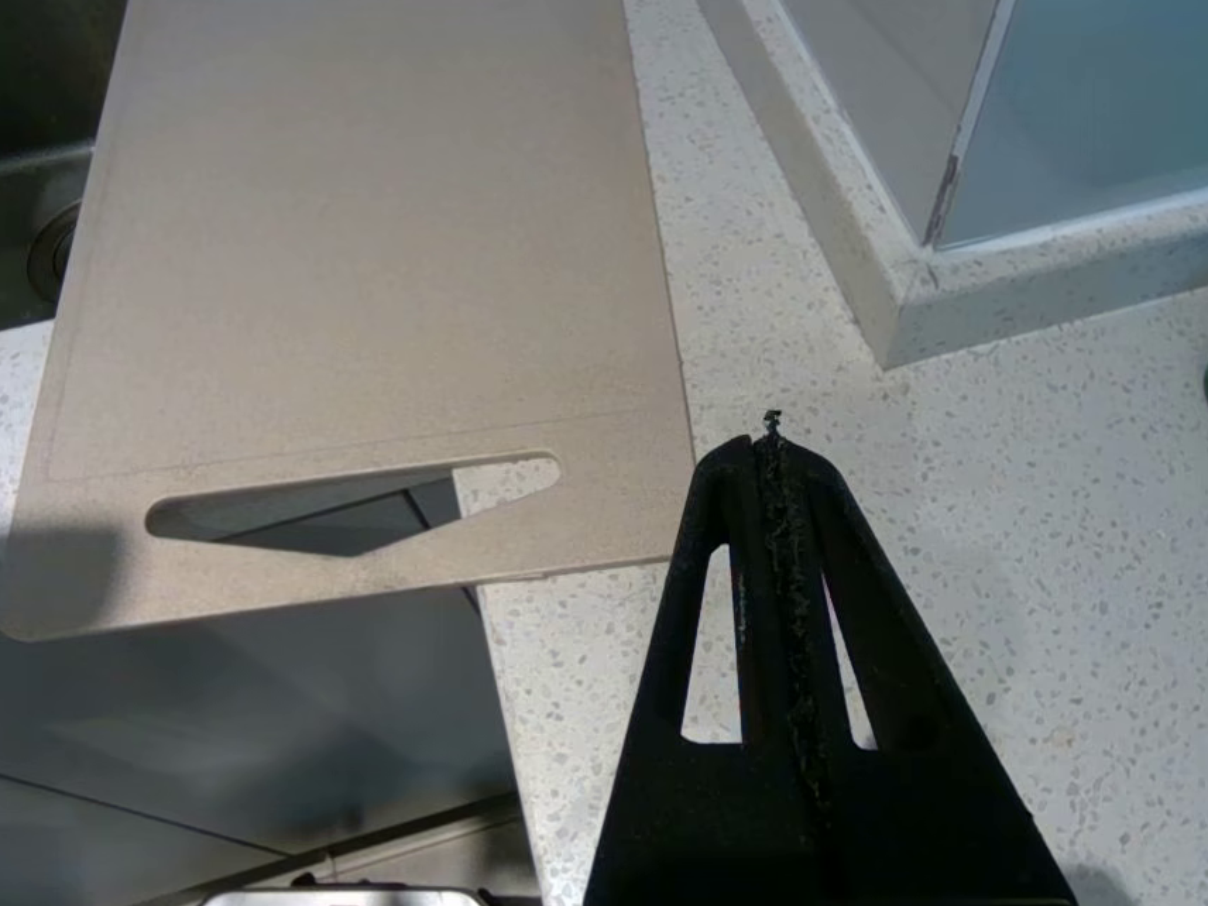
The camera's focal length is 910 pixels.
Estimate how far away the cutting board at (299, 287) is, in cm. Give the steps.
Actual span ≈ 25.6 cm
Opposite edges: (55, 319), (660, 242)
Span in the image = √((660 - 55)² + (319 - 242)²) = 610 px
Distance from the camera = focal length · actual span / span in the image = 910 · 25.6 / 610 = 38.2 cm
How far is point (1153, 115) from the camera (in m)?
0.291
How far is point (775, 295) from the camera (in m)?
0.375
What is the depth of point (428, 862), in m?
1.169
